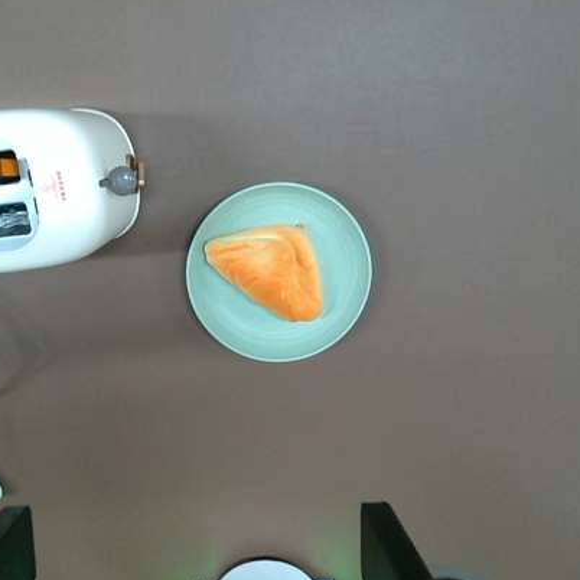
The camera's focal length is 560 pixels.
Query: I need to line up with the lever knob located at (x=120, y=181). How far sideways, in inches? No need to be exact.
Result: left 3
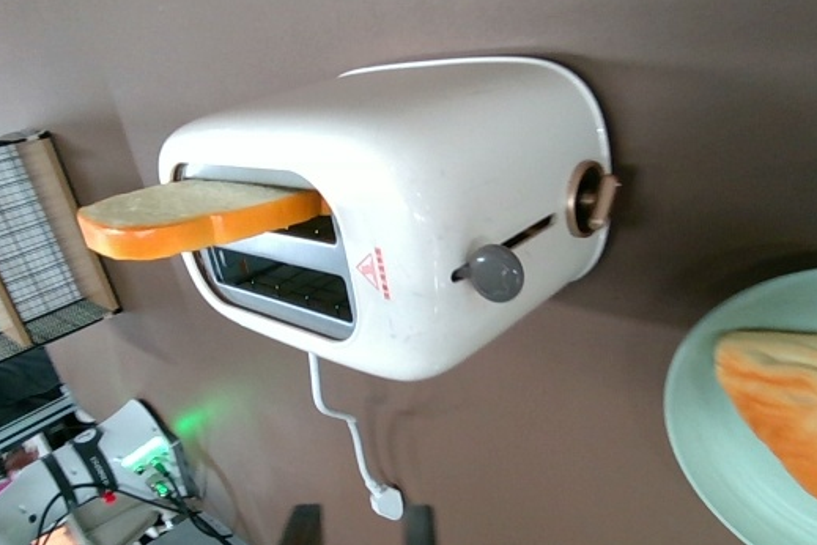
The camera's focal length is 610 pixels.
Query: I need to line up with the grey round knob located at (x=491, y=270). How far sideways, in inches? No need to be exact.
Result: right 2
